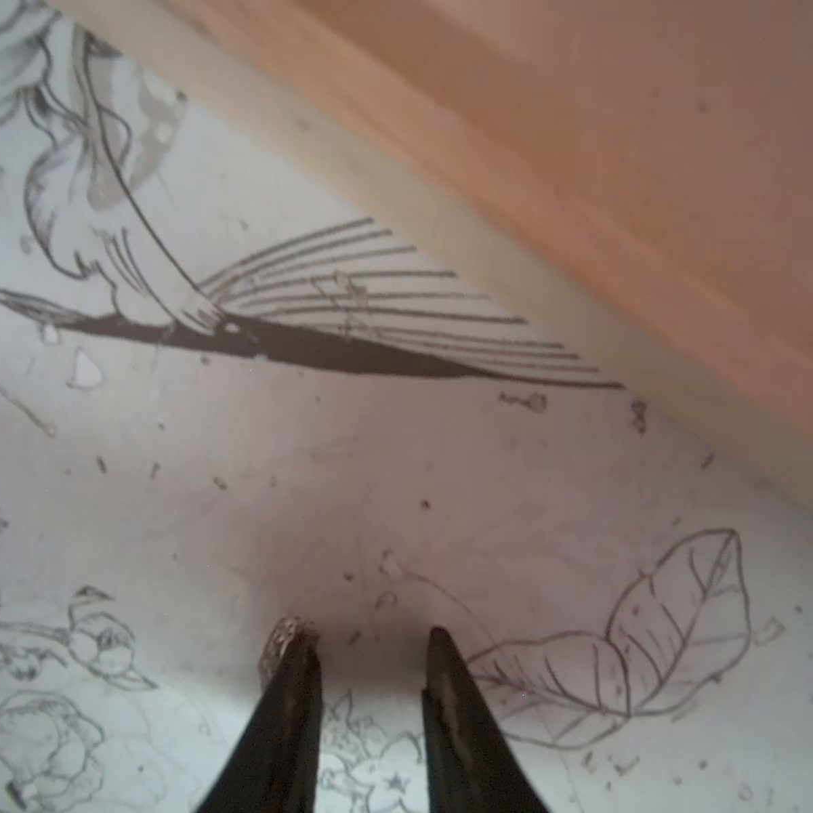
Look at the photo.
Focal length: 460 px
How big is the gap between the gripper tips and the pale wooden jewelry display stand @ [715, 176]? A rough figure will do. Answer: 11 cm.
